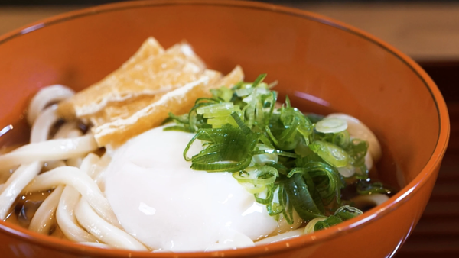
The picture puts the sliced green onion at (330, 153) at a depth of 193 mm.
The longest visible dimension of the green onion garnish is 71 mm.
Of the fried tofu slice at (144, 92) and the green onion garnish, the lower depth value goes to the green onion garnish.
